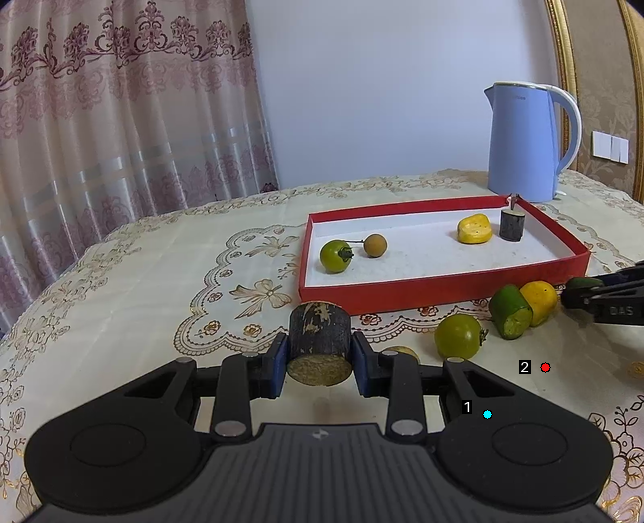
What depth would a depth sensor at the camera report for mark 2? Around 170mm.
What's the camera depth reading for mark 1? Around 59mm.
